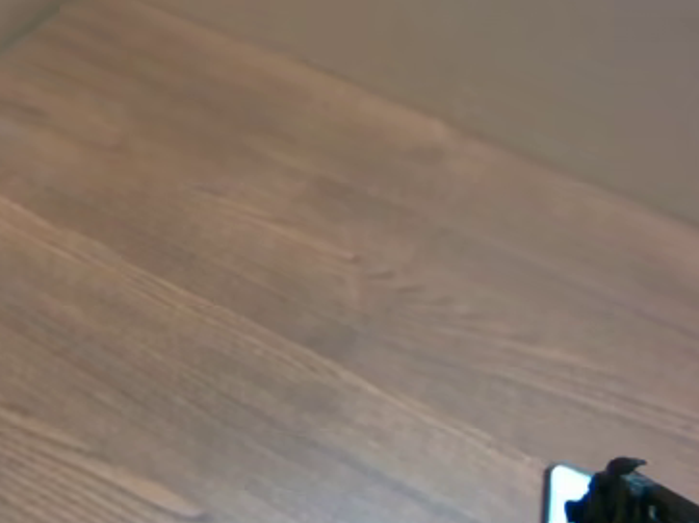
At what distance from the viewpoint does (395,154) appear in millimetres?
721

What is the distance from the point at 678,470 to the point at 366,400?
26.5cm

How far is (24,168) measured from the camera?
57.8 cm

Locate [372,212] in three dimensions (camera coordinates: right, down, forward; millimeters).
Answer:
(21, -50, 656)

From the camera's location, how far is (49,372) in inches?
18.16

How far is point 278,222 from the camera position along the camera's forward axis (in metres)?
0.617

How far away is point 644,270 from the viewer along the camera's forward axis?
702 mm

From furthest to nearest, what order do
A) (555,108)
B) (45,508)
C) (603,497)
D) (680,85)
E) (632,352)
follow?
1. (555,108)
2. (680,85)
3. (632,352)
4. (45,508)
5. (603,497)

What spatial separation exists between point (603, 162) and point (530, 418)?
1.130 feet

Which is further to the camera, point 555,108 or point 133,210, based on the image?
point 555,108

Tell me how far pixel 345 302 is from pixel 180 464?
210mm

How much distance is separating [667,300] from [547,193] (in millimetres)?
163

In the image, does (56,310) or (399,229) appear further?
(399,229)

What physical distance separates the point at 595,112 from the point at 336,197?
29.8 cm

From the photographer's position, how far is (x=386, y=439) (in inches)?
19.88

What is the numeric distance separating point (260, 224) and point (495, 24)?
329 mm

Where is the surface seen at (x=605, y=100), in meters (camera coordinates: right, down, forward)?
(0.264, -0.168, 0.714)

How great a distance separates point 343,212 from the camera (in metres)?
0.646

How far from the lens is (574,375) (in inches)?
23.34

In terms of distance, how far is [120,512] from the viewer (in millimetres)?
415

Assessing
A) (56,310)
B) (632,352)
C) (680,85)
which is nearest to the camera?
(56,310)

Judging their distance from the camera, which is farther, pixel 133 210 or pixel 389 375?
pixel 133 210

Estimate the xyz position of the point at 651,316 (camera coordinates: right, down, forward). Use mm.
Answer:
(290, 55, 663)
